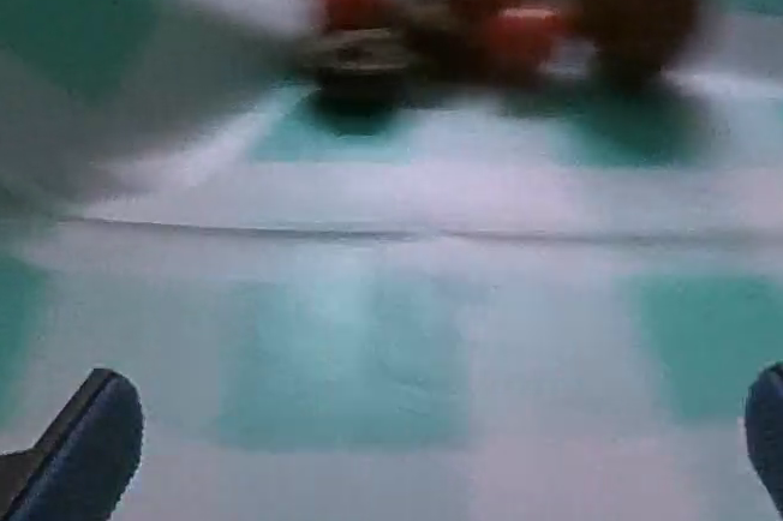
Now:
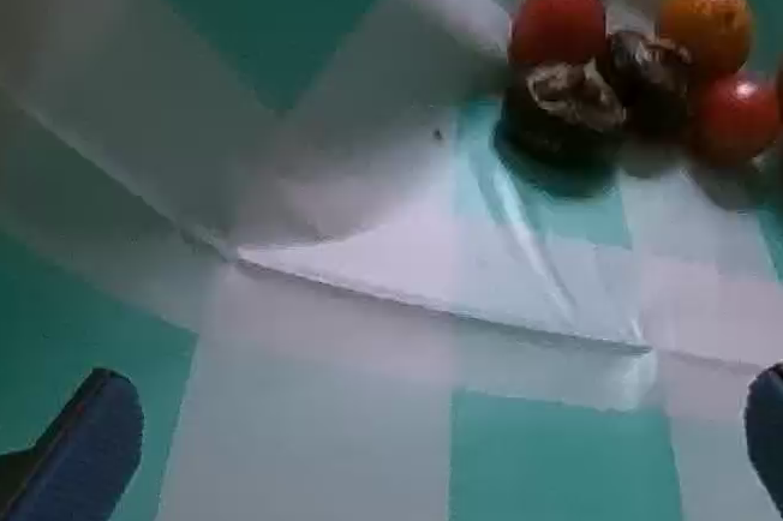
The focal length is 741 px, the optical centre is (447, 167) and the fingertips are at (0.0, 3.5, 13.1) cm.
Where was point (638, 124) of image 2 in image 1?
[430, 63]
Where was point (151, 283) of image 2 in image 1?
[23, 242]
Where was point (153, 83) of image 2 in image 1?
out of view
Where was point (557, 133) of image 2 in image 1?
[354, 83]
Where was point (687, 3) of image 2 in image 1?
out of view
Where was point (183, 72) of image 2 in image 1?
[17, 90]
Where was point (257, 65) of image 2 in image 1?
[73, 77]
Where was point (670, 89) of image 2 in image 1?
[453, 30]
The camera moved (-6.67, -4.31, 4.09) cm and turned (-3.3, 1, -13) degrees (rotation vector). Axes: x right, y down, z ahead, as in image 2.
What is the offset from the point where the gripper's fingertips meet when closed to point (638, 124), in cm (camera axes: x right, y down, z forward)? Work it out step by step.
In image 1: (430, 63)
Lens distortion: small
With the camera's turn undone = (430, 63) rotated by (3.3, -1, 13) degrees = (446, 17)
Shift in x = 446 - 638 = -192 px
Pixels from centre = 446 - 447 = -1 px
Depth = (focal length * move right - pixels from centre * move ahead) / shift = (741 * (-6.67) - (-1) * 4.09) / (-192) = (-4942.47 - (-4.09)) / (-192) = -4938.38 / (-192) = 25.7 cm
Right of the camera ~ 6.8 cm
Down from the camera ~ -1.5 cm
From the fingertips = (right, down, depth) - fingertips = (6.8, -1.5, 25.7) - (0.0, 3.5, 13.1) = (6.8, -5.0, 12.6) cm
Is that point where the fingertips would close? no
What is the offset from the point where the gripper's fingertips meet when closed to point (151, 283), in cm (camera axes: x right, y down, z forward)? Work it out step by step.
In image 1: (23, 242)
Lens distortion: large, but it has little effect on this depth
With the camera's turn undone = (23, 242) rotated by (3.3, -1, 13) degrees = (5, 100)
Shift in y = 100 - 283 = -183 px
Pixels from centre = 100 - 167 = -67 px
Depth = (focal length * move down - pixels from centre * move ahead) / shift = (741 * (-4.31) - (-67) * 4.09) / (-183) = (-3193.71 - (-274.03)) / (-183) = -2919.68 / (-183) = 16.0 cm
Right of the camera ~ -6.8 cm
Down from the camera ~ 2.7 cm
From the fingertips = (right, down, depth) - fingertips = (-6.8, 2.7, 16.0) - (0.0, 3.5, 13.1) = (-6.8, -0.8, 2.9) cm
Is that point where the fingertips would close? no
